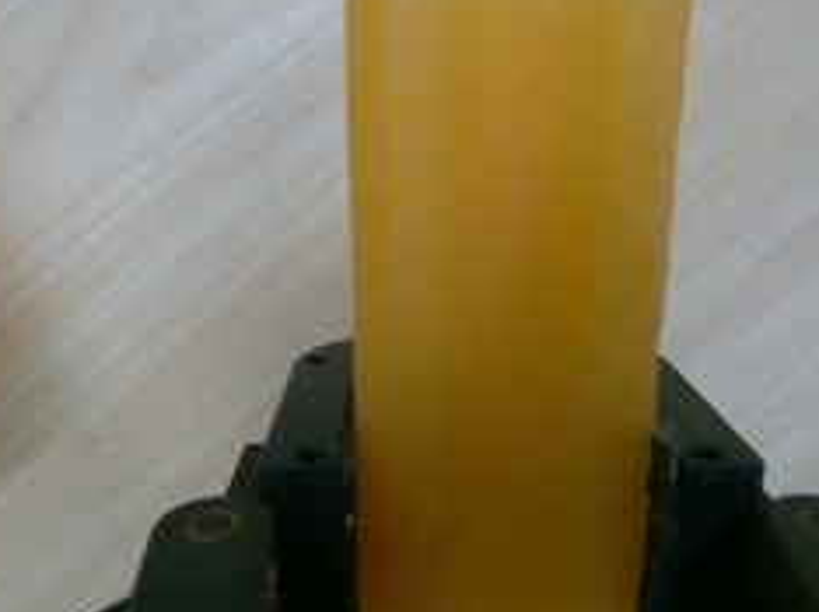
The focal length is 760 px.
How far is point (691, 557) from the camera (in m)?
0.075
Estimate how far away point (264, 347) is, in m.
0.193
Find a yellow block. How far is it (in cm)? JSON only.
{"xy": [512, 47], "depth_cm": 6.2}
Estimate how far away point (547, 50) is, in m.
0.062
